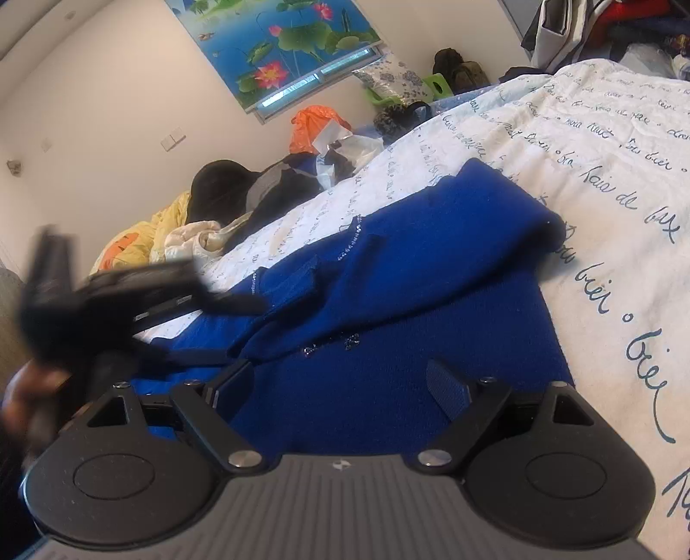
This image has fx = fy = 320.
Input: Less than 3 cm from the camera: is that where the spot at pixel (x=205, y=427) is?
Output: no
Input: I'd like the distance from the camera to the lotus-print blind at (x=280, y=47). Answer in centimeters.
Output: 186 cm
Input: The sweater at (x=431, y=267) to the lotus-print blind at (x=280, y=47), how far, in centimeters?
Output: 247 cm
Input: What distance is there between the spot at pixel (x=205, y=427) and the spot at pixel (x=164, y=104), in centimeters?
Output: 248 cm
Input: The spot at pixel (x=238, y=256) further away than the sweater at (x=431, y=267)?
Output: yes
